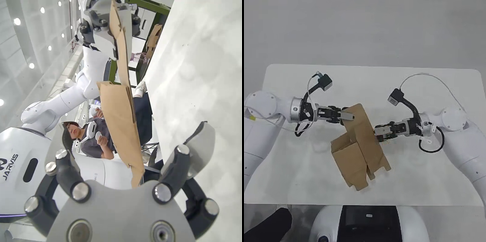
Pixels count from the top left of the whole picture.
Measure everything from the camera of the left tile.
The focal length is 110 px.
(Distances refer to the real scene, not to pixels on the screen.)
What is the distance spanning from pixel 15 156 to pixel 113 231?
1.376ft

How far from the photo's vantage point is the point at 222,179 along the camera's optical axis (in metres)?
0.16

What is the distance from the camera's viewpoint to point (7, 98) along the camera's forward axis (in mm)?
3690

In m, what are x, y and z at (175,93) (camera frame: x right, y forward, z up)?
(0.154, 0.300, 0.079)

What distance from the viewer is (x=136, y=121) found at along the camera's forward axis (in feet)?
2.13

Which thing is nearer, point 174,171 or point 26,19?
point 174,171

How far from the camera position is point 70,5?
504.0cm

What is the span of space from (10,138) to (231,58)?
0.61 metres

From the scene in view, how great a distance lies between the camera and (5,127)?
3.76 m

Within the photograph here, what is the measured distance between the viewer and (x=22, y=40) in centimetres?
366.4

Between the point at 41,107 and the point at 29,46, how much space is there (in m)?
5.51

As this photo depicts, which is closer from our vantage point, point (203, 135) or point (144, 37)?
point (203, 135)

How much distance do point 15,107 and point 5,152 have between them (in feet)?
17.10

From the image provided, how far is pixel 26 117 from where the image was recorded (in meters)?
0.46

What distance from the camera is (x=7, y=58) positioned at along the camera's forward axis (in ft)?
10.97

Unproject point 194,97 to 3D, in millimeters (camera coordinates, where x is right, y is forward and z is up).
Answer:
(164, 234, 53)

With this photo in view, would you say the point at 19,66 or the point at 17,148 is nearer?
the point at 17,148
